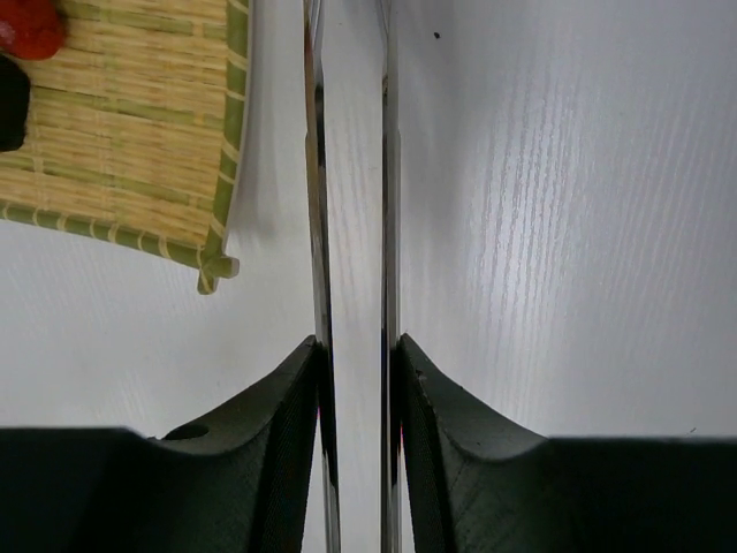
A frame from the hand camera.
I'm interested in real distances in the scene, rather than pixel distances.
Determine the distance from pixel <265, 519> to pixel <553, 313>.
approx. 174 millimeters
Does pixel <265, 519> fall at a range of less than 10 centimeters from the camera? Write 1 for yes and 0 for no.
1
